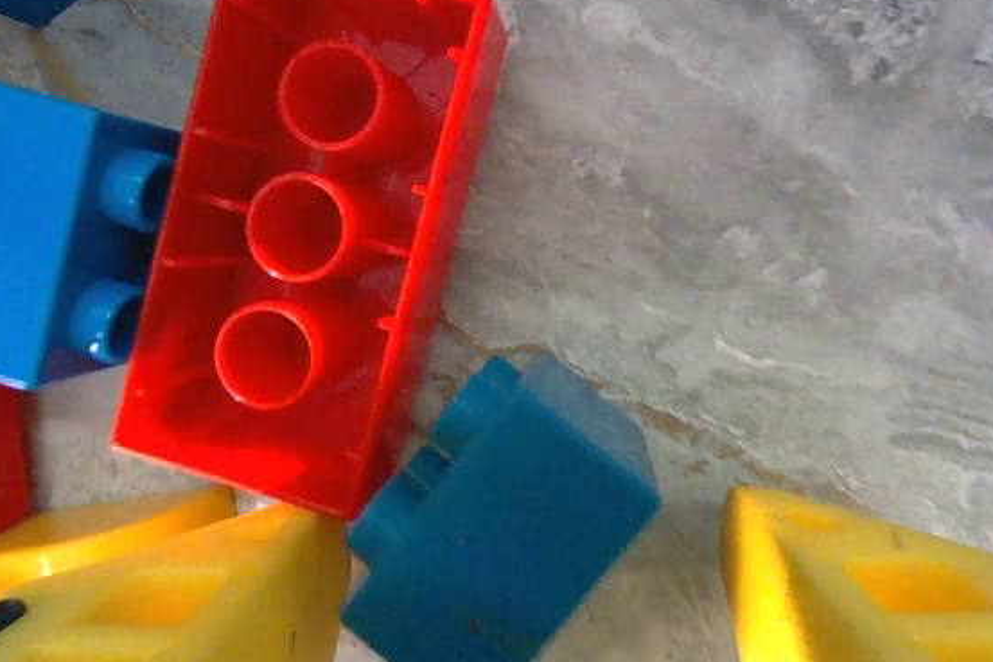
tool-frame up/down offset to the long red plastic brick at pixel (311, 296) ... 28 mm up
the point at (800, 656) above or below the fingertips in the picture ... below
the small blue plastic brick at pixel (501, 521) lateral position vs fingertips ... 4 mm to the left
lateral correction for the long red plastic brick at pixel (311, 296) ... left
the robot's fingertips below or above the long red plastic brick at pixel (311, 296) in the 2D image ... below
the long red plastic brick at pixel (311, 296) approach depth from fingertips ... 13 mm
